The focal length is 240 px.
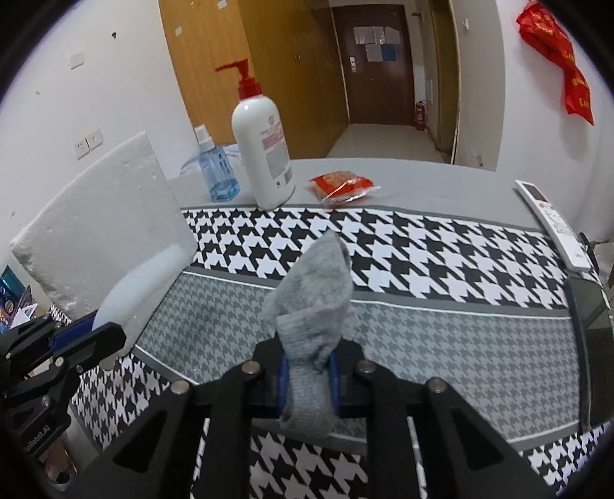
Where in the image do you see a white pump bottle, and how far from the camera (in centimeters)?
(265, 153), 25.3 centimeters

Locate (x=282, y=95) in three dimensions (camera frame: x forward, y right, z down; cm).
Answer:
(129.1, -16.9, -112.0)

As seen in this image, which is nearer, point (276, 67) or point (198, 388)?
point (198, 388)

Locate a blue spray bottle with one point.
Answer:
[215, 169]

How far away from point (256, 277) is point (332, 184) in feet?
0.494

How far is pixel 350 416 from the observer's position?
68mm

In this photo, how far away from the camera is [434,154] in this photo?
6.863 feet

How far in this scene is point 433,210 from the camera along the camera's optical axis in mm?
250

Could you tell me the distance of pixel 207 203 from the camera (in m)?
0.364

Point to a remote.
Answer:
(553, 222)

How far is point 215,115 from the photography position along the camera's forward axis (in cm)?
122.7

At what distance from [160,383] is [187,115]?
1711 millimetres

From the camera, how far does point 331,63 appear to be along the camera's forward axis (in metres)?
2.153

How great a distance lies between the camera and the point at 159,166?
0.640ft

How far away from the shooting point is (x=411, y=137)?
2.537 meters

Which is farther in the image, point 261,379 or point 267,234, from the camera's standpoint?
point 267,234

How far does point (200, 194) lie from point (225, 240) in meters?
0.186

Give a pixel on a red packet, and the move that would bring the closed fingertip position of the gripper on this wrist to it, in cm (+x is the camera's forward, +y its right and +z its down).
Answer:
(342, 184), offset (14.3, 4.1, -12.9)

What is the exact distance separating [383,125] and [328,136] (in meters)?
1.375

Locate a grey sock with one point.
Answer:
(313, 292)

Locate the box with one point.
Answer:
(100, 218)

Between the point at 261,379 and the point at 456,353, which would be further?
the point at 456,353

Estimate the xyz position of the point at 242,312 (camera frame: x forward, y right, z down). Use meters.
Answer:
(0.198, -0.057, 0.045)
